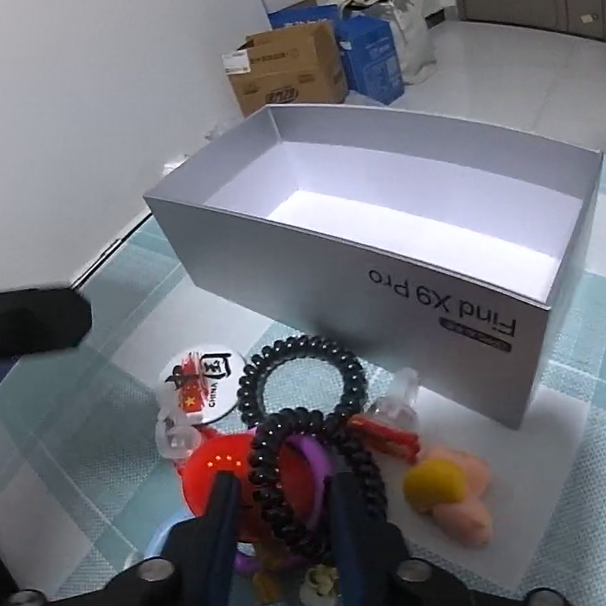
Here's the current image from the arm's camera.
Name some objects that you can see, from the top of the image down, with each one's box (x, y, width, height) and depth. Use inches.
1. blue box: [268, 5, 136, 99], 41.1 in
2. brown cardboard box: [223, 22, 125, 94], 34.9 in
3. silver open box: [145, 105, 457, 322], 7.8 in
4. round white badge: [160, 344, 85, 81], 7.5 in
5. red plastic toy: [178, 429, 137, 114], 5.2 in
6. purple ring: [234, 434, 99, 141], 5.4 in

